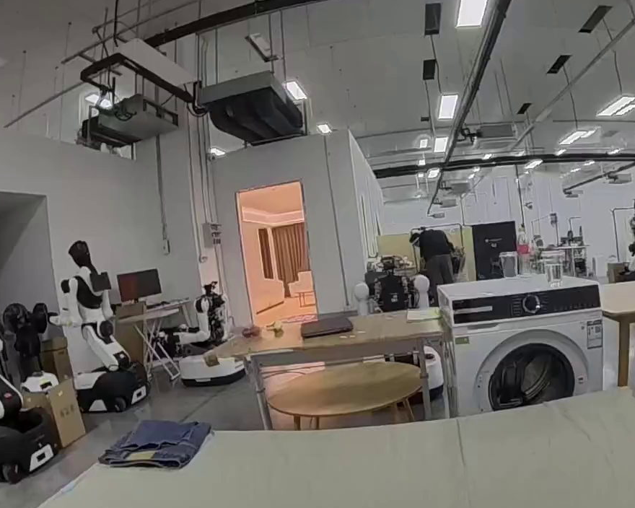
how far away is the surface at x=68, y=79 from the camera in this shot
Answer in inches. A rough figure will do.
Approximately 186 inches.
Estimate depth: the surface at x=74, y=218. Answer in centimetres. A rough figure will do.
Approximately 475 centimetres.
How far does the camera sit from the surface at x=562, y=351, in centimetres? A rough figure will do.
Approximately 128 centimetres.
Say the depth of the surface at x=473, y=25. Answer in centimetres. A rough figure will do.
Approximately 386 centimetres.
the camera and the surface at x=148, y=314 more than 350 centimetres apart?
Yes.
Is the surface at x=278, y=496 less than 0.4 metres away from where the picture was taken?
No.
